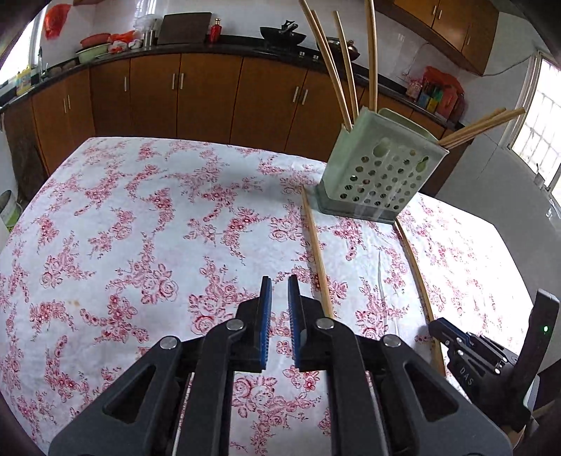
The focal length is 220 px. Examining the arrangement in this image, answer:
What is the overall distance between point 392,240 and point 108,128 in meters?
1.811

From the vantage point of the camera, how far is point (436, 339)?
0.175m

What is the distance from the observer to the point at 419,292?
0.720 ft

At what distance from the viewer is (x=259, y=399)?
0.120m

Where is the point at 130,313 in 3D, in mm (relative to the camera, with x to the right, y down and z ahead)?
(-121, 69, 135)

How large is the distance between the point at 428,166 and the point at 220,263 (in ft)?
0.867

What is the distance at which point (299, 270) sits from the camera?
20.5 centimetres

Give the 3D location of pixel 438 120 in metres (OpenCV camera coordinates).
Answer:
(1.196, -0.810, 1.149)

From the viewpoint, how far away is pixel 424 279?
237 mm

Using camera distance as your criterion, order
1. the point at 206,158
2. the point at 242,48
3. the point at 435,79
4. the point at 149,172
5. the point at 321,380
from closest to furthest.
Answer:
the point at 321,380, the point at 149,172, the point at 206,158, the point at 242,48, the point at 435,79

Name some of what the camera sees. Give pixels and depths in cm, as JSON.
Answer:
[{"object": "pale green perforated utensil holder", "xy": [379, 175], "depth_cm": 22.9}, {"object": "table", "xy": [140, 228], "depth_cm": 19.0}]

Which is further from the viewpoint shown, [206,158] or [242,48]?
[242,48]

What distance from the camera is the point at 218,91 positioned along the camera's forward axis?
1.060 m

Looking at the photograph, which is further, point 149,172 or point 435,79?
point 435,79

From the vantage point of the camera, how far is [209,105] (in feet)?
3.679

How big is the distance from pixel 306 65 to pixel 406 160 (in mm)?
1133

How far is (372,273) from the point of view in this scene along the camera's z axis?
0.223 m

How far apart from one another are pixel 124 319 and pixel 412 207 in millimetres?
449
